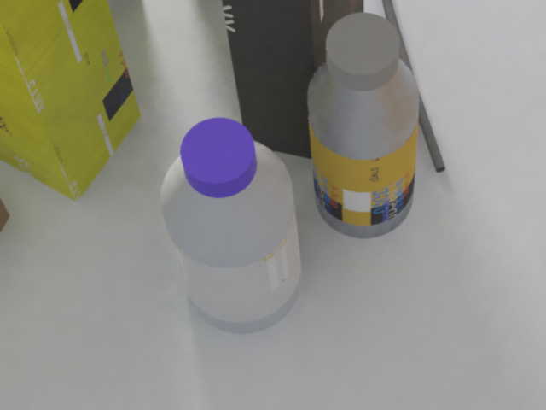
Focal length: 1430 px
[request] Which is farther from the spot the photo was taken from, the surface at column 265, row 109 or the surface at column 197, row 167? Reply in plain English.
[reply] When the surface at column 265, row 109 and the surface at column 197, row 167 are compared by camera distance, the farther is the surface at column 265, row 109.
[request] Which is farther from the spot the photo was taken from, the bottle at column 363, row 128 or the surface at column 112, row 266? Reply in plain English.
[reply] When the bottle at column 363, row 128 and the surface at column 112, row 266 are compared by camera distance, the farther is the surface at column 112, row 266.
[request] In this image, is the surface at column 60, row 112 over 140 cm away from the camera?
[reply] nope
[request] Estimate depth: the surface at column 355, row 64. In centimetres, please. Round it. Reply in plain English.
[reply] The range from the camera to the surface at column 355, row 64 is 58 cm.
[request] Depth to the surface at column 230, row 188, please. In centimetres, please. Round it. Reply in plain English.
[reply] In camera coordinates, the surface at column 230, row 188 has a depth of 57 cm.
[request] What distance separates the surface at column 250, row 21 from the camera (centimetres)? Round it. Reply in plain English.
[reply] Along the camera's viewing axis, the surface at column 250, row 21 is 61 cm out.
